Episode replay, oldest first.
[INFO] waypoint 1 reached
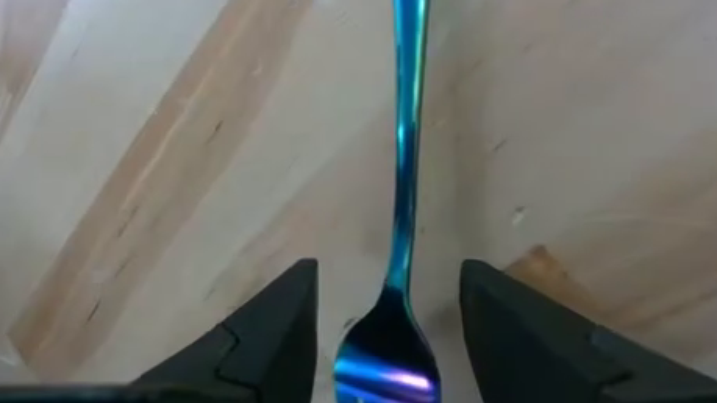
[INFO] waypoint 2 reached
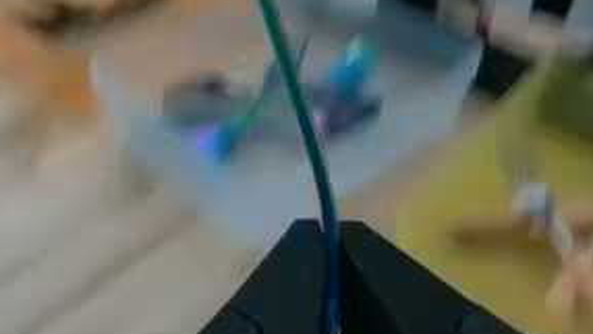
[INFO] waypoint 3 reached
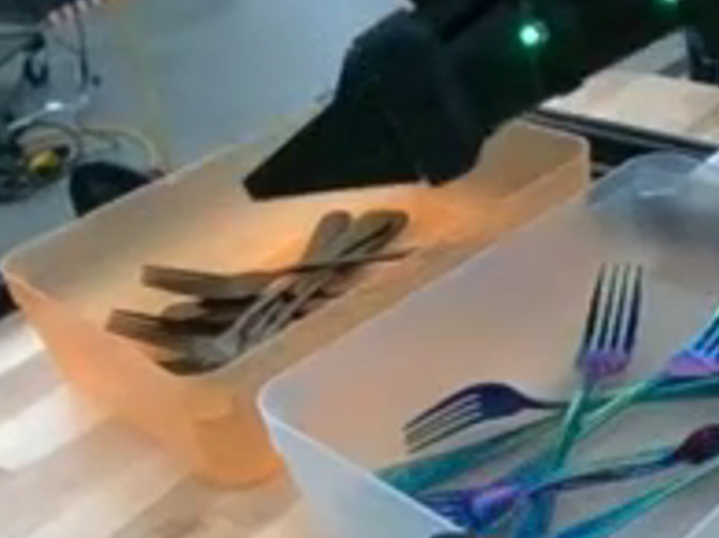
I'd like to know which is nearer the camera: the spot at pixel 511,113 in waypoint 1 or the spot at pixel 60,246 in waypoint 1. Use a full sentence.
Checking the spot at pixel 511,113 in waypoint 1 against the spot at pixel 60,246 in waypoint 1, the one with less depth is the spot at pixel 511,113 in waypoint 1.
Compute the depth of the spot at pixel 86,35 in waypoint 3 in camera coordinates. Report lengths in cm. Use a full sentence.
The camera is separated from the spot at pixel 86,35 in waypoint 3 by 398.7cm.
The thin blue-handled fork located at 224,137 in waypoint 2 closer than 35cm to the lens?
No
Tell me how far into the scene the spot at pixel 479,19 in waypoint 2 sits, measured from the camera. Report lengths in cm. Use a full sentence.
In camera coordinates, the spot at pixel 479,19 in waypoint 2 has a depth of 67.6cm.
